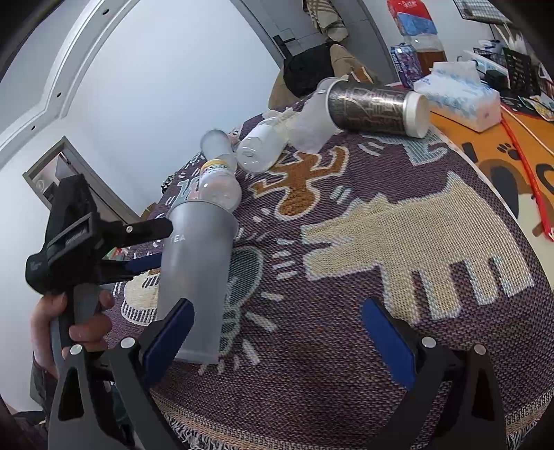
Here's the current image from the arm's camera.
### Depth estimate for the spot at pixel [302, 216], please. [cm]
The depth is 23.1 centimeters.

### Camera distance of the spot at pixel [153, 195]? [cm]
Approximately 234.9 centimeters.

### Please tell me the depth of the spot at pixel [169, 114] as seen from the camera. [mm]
I'd estimate 1579 millimeters.

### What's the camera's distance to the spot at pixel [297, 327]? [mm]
Looks like 153 millimeters.

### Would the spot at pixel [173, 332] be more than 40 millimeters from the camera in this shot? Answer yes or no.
yes

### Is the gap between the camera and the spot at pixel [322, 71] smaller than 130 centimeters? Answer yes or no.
yes

